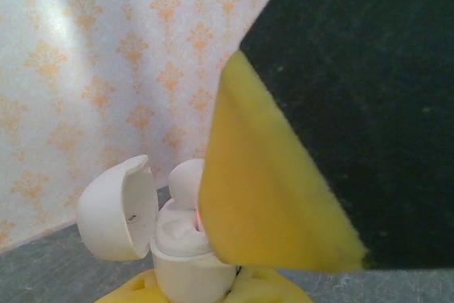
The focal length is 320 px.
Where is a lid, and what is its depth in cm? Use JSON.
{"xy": [117, 206], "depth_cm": 6.8}
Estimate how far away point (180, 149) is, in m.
0.684
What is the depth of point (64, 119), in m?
0.515
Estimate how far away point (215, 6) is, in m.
0.601
